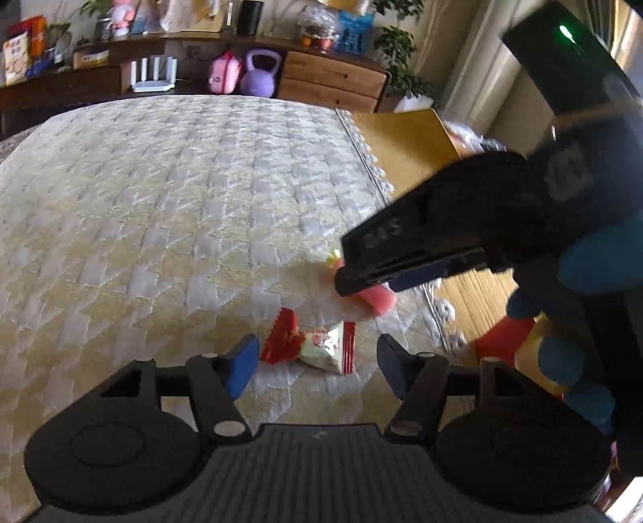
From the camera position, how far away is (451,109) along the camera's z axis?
140.5cm

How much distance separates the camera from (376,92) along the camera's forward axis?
1.324 m

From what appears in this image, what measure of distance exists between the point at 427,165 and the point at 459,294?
265 mm

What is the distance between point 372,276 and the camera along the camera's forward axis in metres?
0.135

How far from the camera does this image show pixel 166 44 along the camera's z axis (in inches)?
43.98

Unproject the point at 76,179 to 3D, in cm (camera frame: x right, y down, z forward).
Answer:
(-25.4, -9.3, 23.0)

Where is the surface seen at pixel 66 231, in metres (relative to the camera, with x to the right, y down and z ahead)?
(-0.214, -0.030, 0.187)

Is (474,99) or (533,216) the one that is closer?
(533,216)

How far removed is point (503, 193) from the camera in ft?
0.267

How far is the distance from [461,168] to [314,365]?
0.136 metres

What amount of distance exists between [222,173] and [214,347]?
189 millimetres

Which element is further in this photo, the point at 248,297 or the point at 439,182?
the point at 248,297

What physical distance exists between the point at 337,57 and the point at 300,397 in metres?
1.523

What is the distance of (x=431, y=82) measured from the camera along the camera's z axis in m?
1.413

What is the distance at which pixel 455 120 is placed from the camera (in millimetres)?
1415

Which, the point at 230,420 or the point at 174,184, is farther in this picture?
the point at 174,184

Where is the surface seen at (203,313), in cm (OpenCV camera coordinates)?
(-7.4, 2.9, 18.2)

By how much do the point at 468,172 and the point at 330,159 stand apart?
29.8 cm

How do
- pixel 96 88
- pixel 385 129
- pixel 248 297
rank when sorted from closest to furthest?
pixel 248 297, pixel 385 129, pixel 96 88

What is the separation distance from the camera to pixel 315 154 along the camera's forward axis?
360 mm

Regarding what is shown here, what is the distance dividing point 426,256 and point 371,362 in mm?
103

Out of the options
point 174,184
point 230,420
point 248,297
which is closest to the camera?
point 230,420

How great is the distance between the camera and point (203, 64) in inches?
52.31
